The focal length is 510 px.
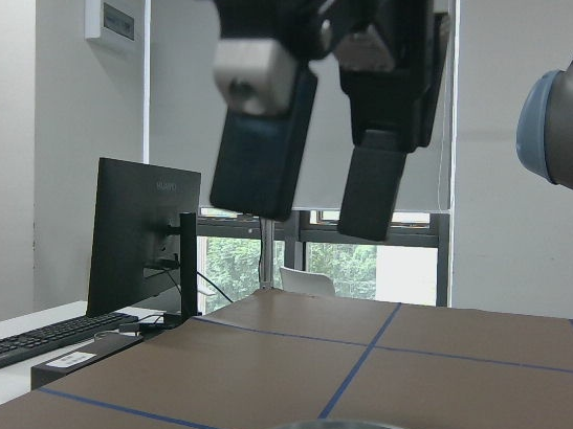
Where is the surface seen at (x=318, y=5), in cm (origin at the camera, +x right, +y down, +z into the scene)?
(1.3, -8.7, 21.1)

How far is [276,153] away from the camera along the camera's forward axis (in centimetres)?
24.1

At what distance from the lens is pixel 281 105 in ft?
0.736

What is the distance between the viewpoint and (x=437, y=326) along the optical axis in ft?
3.414

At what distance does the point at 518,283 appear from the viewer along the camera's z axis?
202.9 centimetres

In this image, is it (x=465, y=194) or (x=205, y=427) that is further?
(x=465, y=194)

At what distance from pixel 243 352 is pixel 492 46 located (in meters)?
1.780

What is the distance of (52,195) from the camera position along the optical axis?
2307 millimetres

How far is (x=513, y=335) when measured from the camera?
97.3cm

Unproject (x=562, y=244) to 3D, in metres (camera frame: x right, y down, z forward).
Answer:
(1.105, 0.121, 1.959)

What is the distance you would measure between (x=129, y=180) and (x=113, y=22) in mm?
1877

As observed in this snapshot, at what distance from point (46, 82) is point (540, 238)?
2.186m

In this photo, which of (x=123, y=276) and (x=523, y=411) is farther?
(x=123, y=276)

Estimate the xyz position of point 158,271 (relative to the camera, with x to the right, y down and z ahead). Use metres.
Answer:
(-0.290, 0.130, 1.201)

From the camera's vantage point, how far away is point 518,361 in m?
0.833

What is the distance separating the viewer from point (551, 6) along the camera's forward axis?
1966 millimetres

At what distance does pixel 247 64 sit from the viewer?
212mm

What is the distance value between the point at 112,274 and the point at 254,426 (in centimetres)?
52.1

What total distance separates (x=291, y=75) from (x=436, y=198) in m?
2.117

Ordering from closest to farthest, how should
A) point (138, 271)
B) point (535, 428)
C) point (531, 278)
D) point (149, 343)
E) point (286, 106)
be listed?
point (286, 106)
point (535, 428)
point (149, 343)
point (138, 271)
point (531, 278)

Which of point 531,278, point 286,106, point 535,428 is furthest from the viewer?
point 531,278

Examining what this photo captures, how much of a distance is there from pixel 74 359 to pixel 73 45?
76.06 inches
